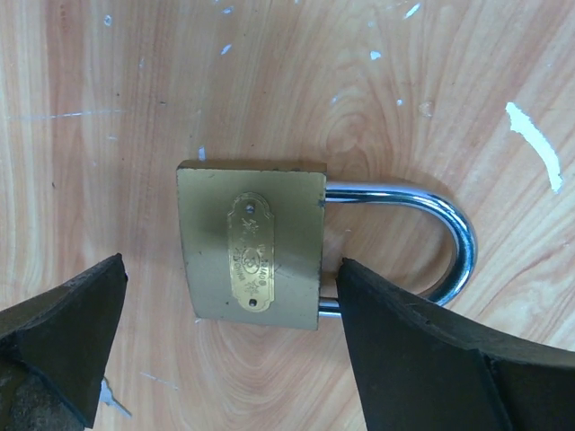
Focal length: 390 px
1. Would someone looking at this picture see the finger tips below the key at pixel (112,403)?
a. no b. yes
a.
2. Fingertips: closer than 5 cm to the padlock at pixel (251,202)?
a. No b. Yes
b.
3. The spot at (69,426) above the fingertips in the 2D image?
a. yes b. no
b.
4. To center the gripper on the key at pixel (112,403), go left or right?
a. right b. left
b.
